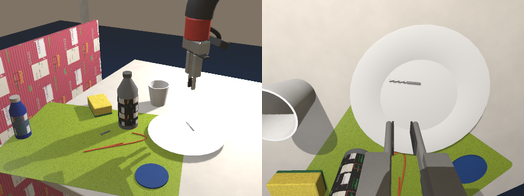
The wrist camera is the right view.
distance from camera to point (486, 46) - 25.8 cm.
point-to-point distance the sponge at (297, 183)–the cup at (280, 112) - 17.3 cm.
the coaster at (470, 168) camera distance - 36.3 cm.
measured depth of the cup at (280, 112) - 26.5 cm.
